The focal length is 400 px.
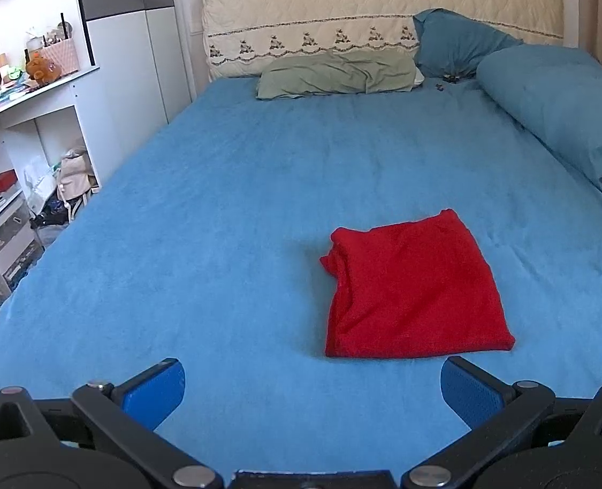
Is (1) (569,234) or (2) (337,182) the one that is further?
(2) (337,182)

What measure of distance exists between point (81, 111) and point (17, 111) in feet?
0.863

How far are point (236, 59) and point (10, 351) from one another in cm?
170.1

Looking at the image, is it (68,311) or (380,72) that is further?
(380,72)

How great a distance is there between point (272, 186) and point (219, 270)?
0.279m

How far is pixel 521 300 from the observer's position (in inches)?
19.26

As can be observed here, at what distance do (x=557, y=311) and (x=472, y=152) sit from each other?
55.6 cm

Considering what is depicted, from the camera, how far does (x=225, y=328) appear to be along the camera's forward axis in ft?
1.663

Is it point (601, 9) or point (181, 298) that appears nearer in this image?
point (181, 298)

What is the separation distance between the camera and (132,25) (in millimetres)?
1402

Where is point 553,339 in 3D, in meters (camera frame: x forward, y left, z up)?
(0.423, -0.320, -0.117)

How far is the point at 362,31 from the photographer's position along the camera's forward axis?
1683mm

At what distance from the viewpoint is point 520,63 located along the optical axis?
1049 mm

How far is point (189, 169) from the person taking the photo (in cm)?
96.0

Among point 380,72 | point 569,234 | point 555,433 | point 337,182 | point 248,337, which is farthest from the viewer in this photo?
point 380,72

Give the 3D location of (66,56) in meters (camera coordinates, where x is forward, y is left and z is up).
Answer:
(1.045, 0.772, 0.628)

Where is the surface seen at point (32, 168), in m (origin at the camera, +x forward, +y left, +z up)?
(1.217, 0.988, 0.294)

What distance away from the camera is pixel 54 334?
0.512 metres

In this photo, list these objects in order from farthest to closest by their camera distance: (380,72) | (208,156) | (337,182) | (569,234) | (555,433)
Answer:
(380,72)
(208,156)
(337,182)
(569,234)
(555,433)

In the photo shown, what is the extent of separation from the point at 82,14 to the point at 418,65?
4.540 feet

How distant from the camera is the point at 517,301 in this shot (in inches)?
19.31

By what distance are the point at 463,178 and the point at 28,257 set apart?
1385 mm

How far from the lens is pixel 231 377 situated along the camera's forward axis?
439 millimetres
